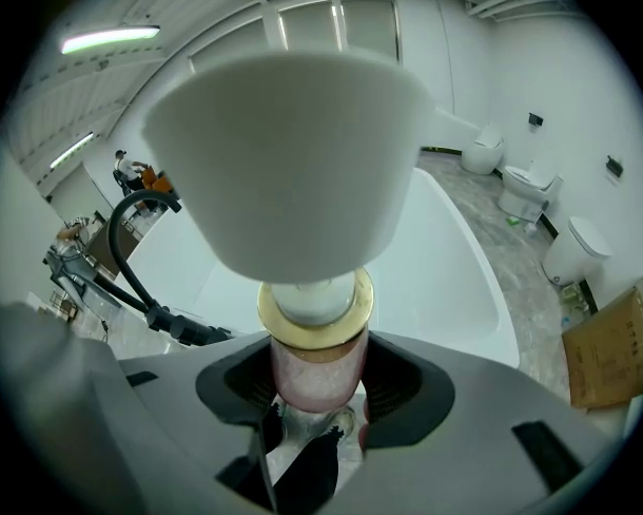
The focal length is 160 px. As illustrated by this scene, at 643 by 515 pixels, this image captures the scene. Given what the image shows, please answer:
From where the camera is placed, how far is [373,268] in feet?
2.310

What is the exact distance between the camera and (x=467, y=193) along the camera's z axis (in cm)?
123.0

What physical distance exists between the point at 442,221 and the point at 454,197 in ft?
4.463

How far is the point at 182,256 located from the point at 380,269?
3.324ft

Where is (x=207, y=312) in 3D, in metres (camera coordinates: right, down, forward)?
(-0.590, 0.286, 0.703)

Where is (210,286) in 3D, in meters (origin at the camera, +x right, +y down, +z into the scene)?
(-0.647, 0.170, 0.819)

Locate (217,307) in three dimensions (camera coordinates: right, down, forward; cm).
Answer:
(-53.4, 25.8, 72.4)

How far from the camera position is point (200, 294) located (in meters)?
0.791

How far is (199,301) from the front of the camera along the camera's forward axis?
0.763 meters

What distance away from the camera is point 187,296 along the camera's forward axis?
2.368ft

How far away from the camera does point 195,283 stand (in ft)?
2.573

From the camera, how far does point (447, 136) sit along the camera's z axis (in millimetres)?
1723

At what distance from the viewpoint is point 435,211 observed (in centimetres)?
40.1

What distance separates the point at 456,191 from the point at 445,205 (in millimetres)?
1473

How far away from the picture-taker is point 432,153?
1.931 metres
